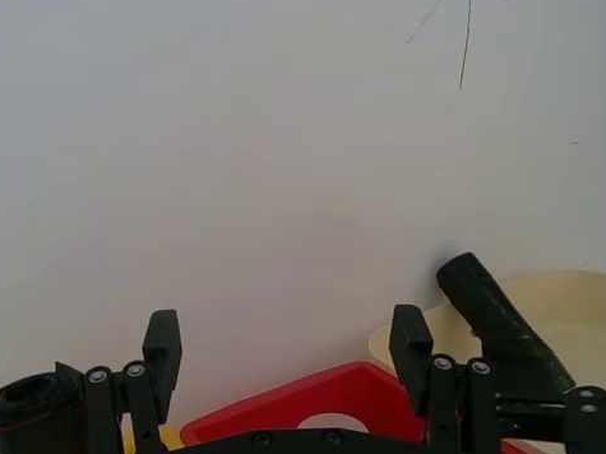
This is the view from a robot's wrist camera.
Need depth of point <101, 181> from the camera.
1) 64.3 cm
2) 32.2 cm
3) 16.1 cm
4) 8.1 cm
2
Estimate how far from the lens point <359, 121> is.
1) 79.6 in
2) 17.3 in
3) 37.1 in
2
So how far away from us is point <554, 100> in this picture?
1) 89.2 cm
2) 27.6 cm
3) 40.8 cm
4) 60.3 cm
4
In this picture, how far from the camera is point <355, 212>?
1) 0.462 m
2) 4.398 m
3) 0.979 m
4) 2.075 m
1
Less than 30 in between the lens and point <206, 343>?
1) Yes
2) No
1
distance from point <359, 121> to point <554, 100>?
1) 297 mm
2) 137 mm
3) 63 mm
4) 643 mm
1
